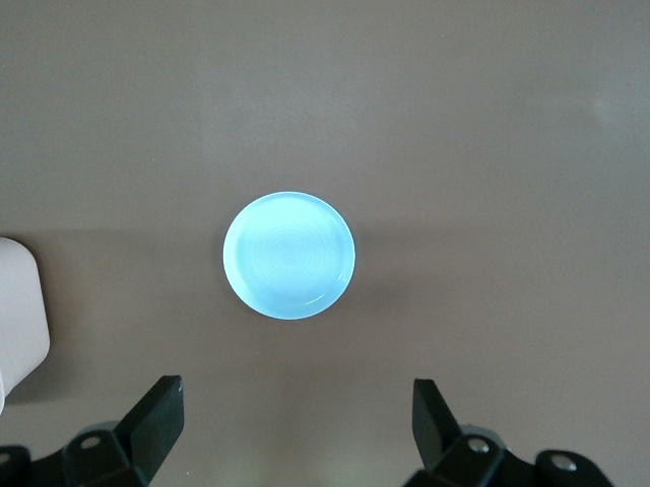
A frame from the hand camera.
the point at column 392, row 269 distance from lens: 58.5cm
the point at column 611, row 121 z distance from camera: 56.4cm
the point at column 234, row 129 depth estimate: 53.2cm
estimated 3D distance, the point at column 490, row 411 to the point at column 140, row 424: 65.9cm
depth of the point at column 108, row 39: 50.0cm
